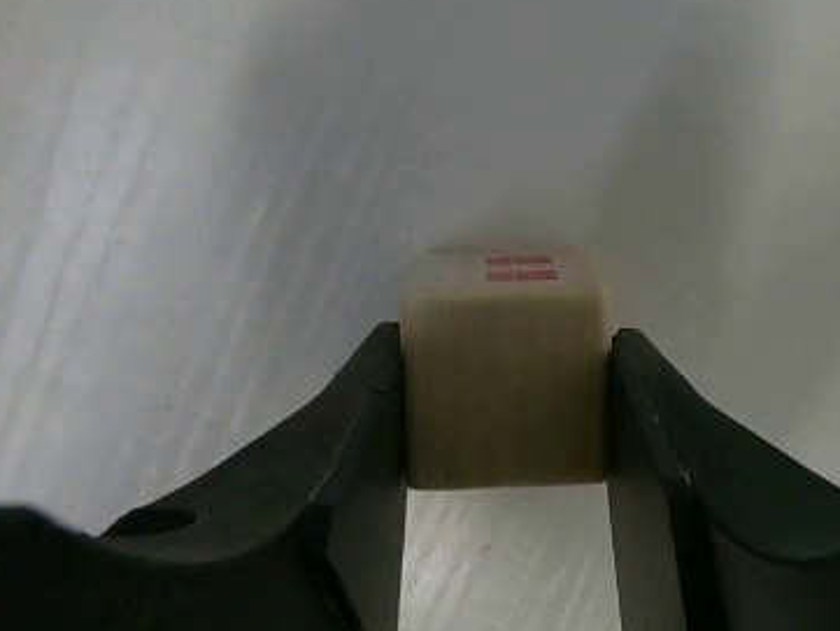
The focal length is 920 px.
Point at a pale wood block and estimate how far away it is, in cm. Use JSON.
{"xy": [501, 324], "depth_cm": 12.5}
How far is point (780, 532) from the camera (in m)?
0.070
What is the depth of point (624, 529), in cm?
12.2
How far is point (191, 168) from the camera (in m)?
0.152
